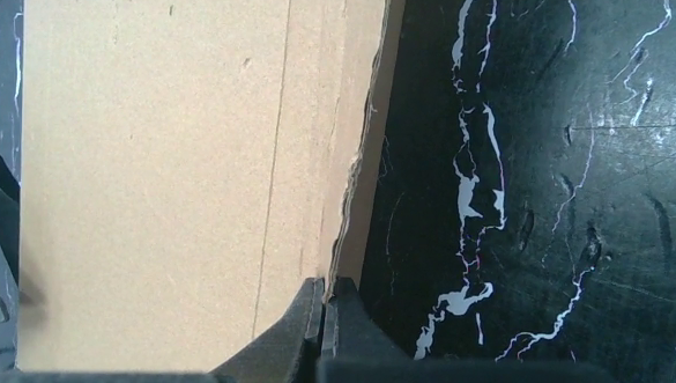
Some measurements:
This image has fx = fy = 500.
(1) depth of pixel (39, 16)
Solution: approximately 26.1 cm
(2) Camera distance of pixel (454, 230)?
Solution: approximately 18.6 cm
(3) In this picture, how far from the camera is pixel (443, 39)?
Solution: approximately 19.0 cm
(4) Of pixel (549, 334) and pixel (394, 278), which sits deeper in the scene?
Solution: pixel (394, 278)
(5) Give me the depth of pixel (433, 48).
Solution: approximately 19.2 cm
(6) Compute the depth of pixel (175, 359) in camera coordinates.
Solution: approximately 20.1 cm
(7) How far are pixel (443, 39) and pixel (433, 48) from each other?
Solution: approximately 0.4 cm
